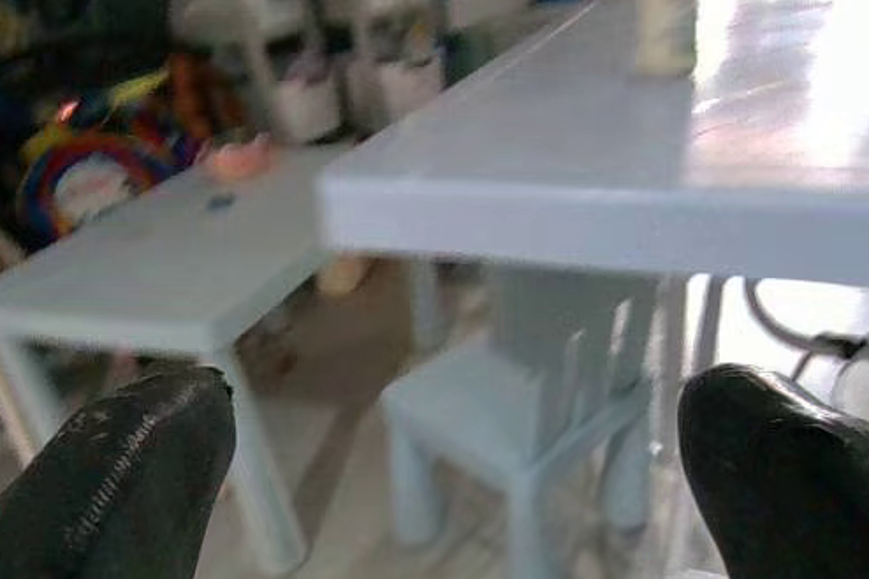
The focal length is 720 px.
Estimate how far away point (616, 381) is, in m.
0.889
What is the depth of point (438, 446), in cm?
89.9
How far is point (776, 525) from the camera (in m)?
0.077
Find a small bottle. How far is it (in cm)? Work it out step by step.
Position in the image: (665, 6)
Opposite edges: (637, 7), (695, 7)
Span in pixels = 695 - 637 = 58 px
Physical span ≈ 3.7 cm
Distance from the camera = focal length * physical span / span in pixels = 720 * 3.7 / 58 = 45.9 cm
